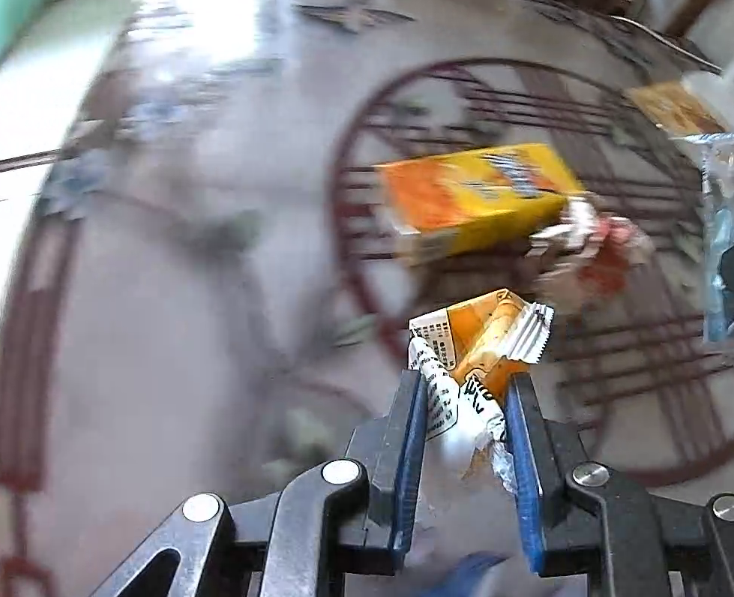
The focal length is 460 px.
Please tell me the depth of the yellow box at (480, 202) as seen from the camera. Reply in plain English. The camera is separated from the yellow box at (480, 202) by 26.9 centimeters.
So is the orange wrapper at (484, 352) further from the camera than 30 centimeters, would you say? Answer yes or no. no
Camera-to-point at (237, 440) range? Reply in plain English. From the lens, the point at (237, 440) is about 22.5 centimeters away.
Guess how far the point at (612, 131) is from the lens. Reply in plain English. In camera coordinates, the point at (612, 131) has a depth of 39.0 centimeters.
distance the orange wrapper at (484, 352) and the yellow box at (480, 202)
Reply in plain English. Measured in 3D, the distance from the orange wrapper at (484, 352) to the yellow box at (480, 202) is 17.0 centimeters.
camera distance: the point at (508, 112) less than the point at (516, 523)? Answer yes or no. no
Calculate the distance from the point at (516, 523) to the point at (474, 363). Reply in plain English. distance from the point at (516, 523) to the point at (474, 363) is roughly 14.6 centimeters
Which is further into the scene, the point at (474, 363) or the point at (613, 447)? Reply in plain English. From the camera's viewpoint, the farther of the point at (474, 363) and the point at (613, 447) is the point at (613, 447).
